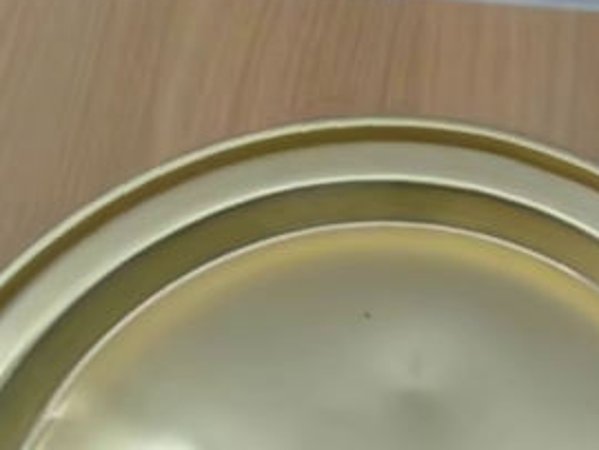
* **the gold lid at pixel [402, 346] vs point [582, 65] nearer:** the gold lid at pixel [402, 346]
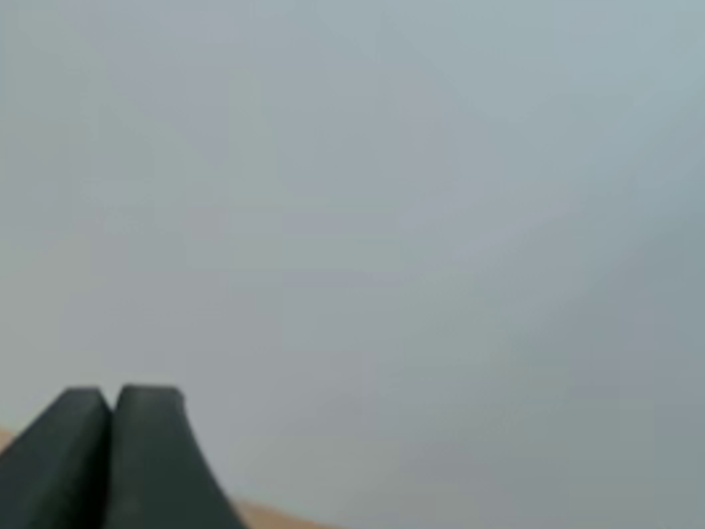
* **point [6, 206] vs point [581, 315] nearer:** point [6, 206]
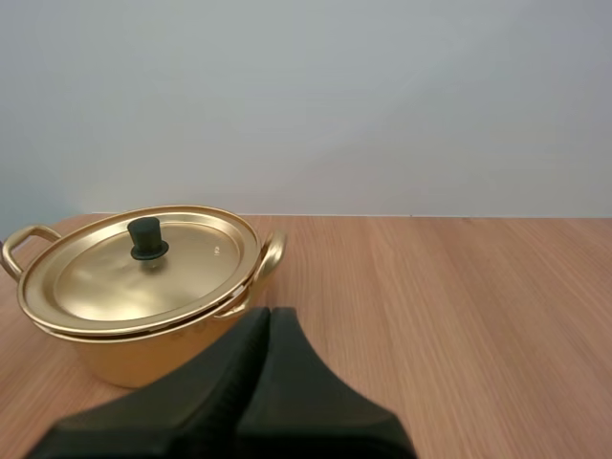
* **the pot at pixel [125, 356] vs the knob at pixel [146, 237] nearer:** the pot
